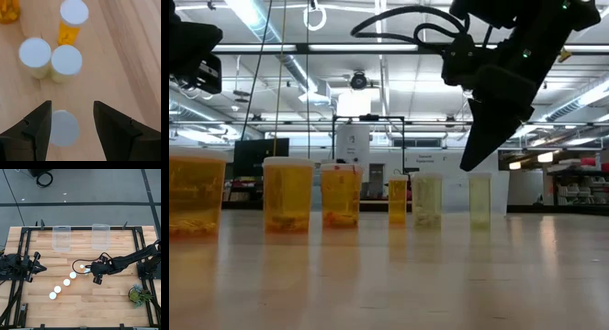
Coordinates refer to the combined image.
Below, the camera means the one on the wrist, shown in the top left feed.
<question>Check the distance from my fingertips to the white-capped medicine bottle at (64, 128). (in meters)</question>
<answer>approx. 0.020 m</answer>
